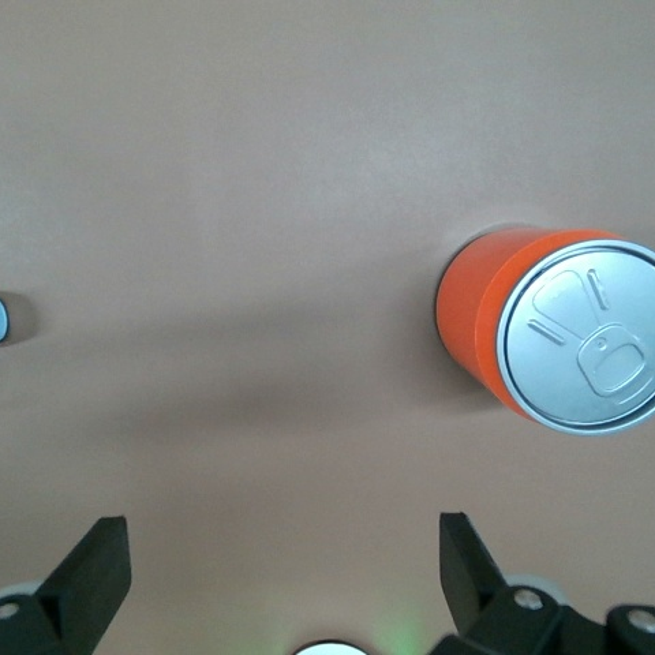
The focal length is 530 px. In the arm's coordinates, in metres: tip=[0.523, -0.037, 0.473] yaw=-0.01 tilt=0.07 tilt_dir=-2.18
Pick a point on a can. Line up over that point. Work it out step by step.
Can: at (572, 321)
Spot straight below the gripper: (322, 310)
Error right in the picture ≈ 0.210 m
Error up in the picture ≈ 0.016 m (measured parallel to the ground, though from here the point appears below the landing spot)
Picture right, in the arm's axes = (cos(yaw), sin(yaw)) = (cos(-0.01), sin(-0.01)) = (1.000, -0.010)
Picture up, in the arm's axes = (-sin(yaw), cos(yaw)) = (0.010, 1.000)
Move = error right × picture right + error up × picture up = 0.210 × (1.000, -0.010) + 0.016 × (0.010, 1.000) = (0.210, 0.014) m
Target = tip + move = (0.523, -0.037) + (0.210, 0.014) = (0.733, -0.023) m
Distance to move = √(0.210² + 0.014²) = 0.210 m
Lined up to begin with (within 0.02 m)? 0.210 ≥ 0.02, so no
